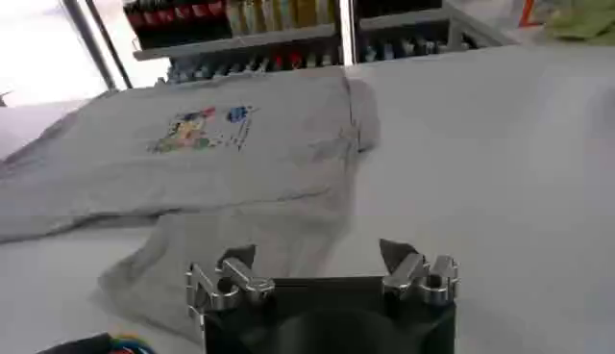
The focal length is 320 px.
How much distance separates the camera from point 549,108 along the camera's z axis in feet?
1.382

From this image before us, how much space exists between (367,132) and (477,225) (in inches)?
7.65

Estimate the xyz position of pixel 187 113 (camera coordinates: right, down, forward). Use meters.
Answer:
(-0.219, -0.123, 0.564)

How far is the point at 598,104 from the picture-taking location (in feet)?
1.352

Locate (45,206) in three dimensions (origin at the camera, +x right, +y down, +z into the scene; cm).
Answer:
(-33.3, 2.9, 39.5)

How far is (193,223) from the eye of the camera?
331 mm

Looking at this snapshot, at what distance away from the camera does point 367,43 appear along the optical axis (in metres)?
1.393

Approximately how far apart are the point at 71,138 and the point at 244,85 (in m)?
0.323

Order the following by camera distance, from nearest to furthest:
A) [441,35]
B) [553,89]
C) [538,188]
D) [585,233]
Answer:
1. [585,233]
2. [538,188]
3. [553,89]
4. [441,35]

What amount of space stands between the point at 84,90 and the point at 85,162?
2227 millimetres

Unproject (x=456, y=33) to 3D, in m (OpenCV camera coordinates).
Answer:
(0.500, -0.513, 1.083)

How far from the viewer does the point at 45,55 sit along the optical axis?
2.081 meters

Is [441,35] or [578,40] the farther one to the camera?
[441,35]

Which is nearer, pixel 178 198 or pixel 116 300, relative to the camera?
pixel 116 300

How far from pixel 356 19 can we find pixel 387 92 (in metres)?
0.829

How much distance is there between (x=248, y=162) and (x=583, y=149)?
38.7cm

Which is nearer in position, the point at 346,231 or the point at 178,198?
the point at 346,231

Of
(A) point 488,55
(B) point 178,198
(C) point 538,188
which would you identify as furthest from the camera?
(A) point 488,55

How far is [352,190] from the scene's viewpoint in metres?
0.343

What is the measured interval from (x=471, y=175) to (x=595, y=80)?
312 mm

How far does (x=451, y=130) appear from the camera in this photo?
410 millimetres

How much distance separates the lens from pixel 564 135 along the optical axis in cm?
37.2

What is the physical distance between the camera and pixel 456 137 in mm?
397
